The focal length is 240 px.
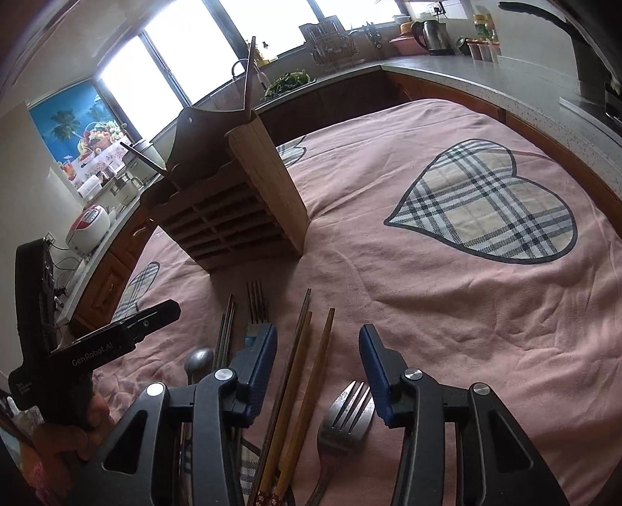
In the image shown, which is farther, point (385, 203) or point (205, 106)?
point (205, 106)

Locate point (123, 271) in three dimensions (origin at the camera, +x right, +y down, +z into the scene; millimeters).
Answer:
(-949, 20, 895)

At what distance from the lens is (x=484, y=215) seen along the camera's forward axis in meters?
0.17

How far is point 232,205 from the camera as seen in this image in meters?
0.20

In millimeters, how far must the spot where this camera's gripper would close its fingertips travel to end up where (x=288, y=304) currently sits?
82

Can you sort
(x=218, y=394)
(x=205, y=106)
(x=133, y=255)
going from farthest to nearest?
(x=205, y=106), (x=133, y=255), (x=218, y=394)

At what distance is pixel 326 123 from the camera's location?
1.12 metres

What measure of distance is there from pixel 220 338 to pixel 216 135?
204 mm

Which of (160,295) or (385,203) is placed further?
(160,295)

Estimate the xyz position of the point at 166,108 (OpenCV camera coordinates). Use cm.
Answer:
(-137.6, -145.7, 151.5)

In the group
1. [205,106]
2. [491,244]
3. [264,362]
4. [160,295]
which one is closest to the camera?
[264,362]

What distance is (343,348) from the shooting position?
0.16m

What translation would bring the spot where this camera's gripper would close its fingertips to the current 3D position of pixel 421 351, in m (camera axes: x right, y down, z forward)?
(0.066, 0.018, 0.008)

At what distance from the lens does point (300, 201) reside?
0.26 meters

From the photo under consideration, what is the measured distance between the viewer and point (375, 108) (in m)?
1.03

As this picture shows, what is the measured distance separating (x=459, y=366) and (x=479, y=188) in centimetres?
17.6

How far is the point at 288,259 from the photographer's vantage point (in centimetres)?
24.6

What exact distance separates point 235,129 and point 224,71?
203.3 centimetres

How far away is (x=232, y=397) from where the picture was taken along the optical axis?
0.07m

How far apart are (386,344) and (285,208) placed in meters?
0.15

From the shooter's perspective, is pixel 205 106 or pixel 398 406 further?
pixel 205 106

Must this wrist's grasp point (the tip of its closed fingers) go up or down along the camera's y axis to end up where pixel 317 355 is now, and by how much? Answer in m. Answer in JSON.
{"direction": "down", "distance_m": 0.026}

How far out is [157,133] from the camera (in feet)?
5.46

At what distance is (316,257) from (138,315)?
167 millimetres

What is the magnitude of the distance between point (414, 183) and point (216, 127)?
22.2cm

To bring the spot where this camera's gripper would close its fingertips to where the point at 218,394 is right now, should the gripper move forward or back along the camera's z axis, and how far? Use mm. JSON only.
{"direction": "back", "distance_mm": 63}

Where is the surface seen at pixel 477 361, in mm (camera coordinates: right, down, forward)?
(99, 58, 114)
